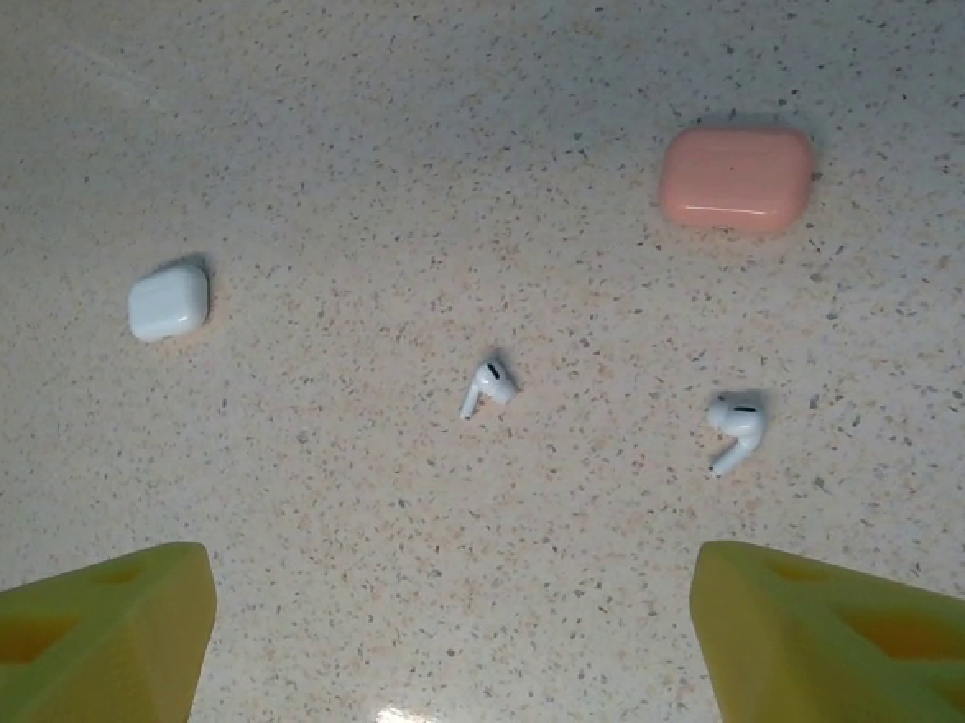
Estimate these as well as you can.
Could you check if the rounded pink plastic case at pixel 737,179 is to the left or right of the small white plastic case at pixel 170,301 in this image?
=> right
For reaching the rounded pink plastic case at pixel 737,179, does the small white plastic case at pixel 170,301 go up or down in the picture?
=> up
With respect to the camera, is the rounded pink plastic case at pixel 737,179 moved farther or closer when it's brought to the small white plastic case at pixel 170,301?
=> farther
